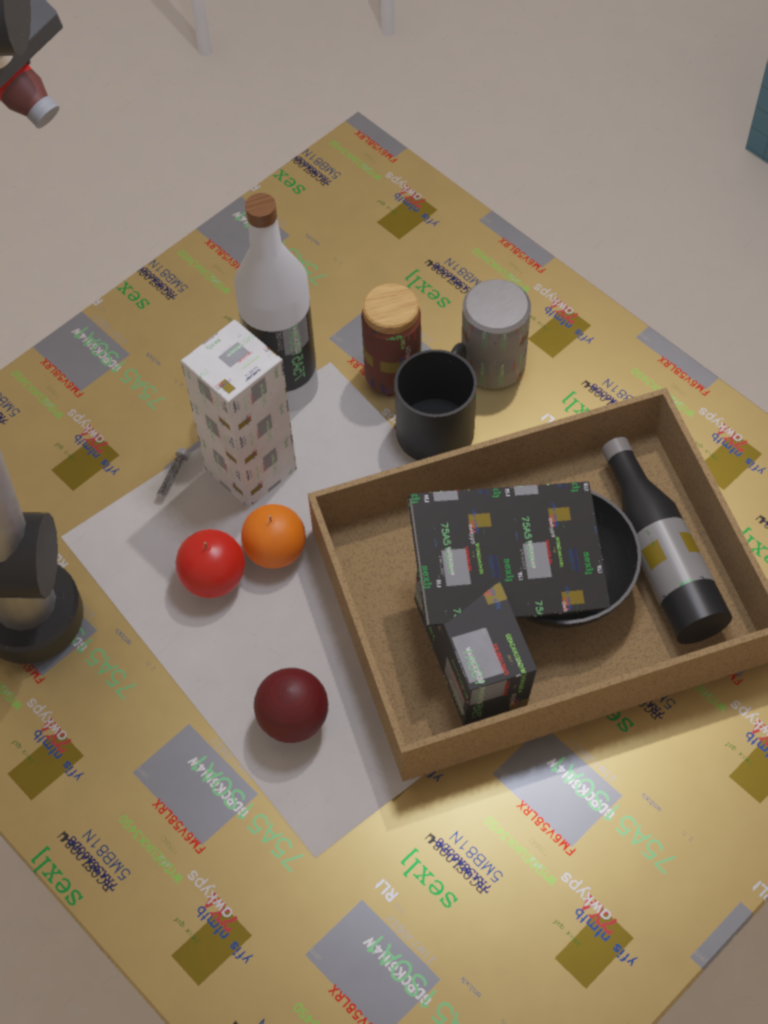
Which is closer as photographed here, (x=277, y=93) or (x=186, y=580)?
(x=186, y=580)

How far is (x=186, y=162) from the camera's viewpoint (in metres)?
3.026

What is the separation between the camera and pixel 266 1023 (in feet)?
4.570

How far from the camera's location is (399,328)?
5.364 feet

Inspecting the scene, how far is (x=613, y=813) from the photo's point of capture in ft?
4.873

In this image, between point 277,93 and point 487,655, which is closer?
point 487,655

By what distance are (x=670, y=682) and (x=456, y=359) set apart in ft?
1.351

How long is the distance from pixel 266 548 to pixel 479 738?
0.297 metres

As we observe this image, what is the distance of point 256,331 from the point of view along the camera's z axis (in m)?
1.607

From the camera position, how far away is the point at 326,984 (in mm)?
1409

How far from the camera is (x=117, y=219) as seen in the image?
295.5 centimetres

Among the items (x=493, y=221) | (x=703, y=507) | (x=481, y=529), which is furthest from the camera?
(x=493, y=221)

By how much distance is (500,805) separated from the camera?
1492mm

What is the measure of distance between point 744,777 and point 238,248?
0.854 meters

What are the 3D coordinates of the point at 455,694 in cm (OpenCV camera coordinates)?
(7.0, 17.9, 151.6)

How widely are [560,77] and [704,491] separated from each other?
174.0 cm

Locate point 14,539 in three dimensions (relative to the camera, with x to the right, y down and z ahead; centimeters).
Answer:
(-34.4, 2.6, 143.9)
